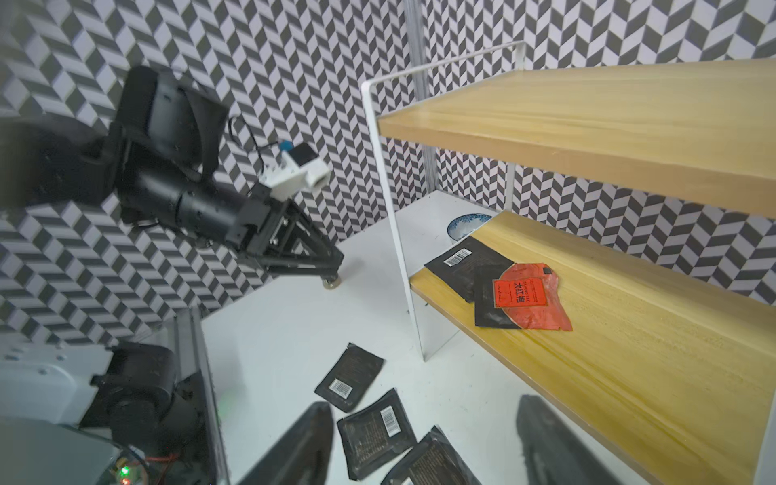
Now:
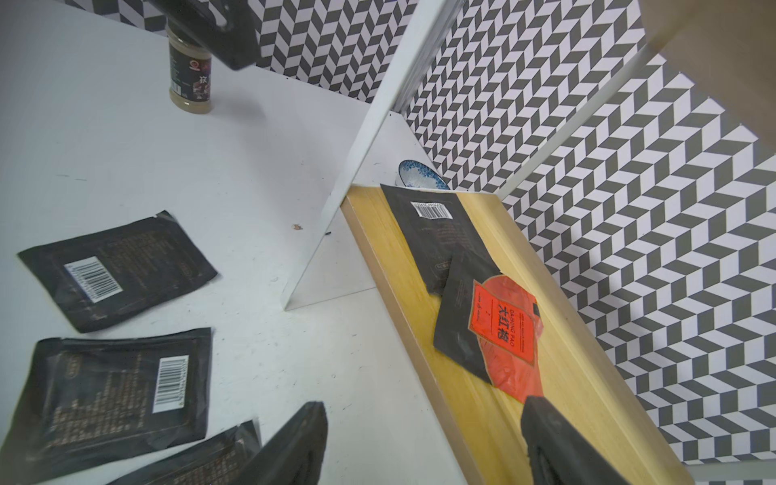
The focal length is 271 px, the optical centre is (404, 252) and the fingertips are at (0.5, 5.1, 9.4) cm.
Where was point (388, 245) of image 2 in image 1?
[438, 292]
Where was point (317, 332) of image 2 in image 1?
[447, 365]
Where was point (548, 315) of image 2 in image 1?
[572, 266]
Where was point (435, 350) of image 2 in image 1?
[480, 327]
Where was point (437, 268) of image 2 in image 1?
[468, 287]
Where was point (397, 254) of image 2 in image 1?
[445, 293]
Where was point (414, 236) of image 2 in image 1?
[451, 278]
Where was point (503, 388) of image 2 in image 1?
[531, 327]
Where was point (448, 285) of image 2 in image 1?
[476, 292]
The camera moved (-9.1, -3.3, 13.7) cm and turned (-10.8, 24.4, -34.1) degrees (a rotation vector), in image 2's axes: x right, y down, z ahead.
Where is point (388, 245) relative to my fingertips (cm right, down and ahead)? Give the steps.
Same point in image 1: (438, 292)
Lens distortion: small
Corrected for the turn = (438, 292) rotated by (10.8, -24.4, 34.1) degrees = (312, 221)
Parallax in x = 312 − 388 = -76 px
Pixels from centre = 312 − 404 = -92 px
Depth = (focal length × move right − pixels from centre × move ahead) ÷ parallax = (271 × (-9.1) − (-92) × 13.7) ÷ (-76) = (-2466.1 − (-1260.4)) ÷ (-76) = -1205.7 ÷ (-76) = 15.9 cm
Right of the camera = (x − centre x) × depth ÷ focal length = (388 − 404) × 15.9 ÷ 271 = -0.9 cm
Down from the camera = (y − centre y) × depth ÷ focal length = (245 − 252) × 15.9 ÷ 271 = -0.4 cm
Offset = (right, down, depth) − fingertips = (-0.9, -0.4, 15.9) − (0.5, 5.1, 9.4) = (-1.4, -5.5, 6.5) cm
Would closing now pinch that exact spot? no
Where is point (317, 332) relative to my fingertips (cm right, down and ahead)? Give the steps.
Same point in image 1: (447, 365)
Lens distortion: small, but non-square pixels can throw off triangulation
Estimated depth ≈ 28.9 cm
Right of the camera ≈ -9.4 cm
Down from the camera ≈ 7.9 cm
Offset = (right, down, depth) − fingertips = (-9.4, 7.9, 28.9) − (0.5, 5.1, 9.4) = (-9.9, 2.8, 19.5) cm
Would closing now pinch that exact spot? no
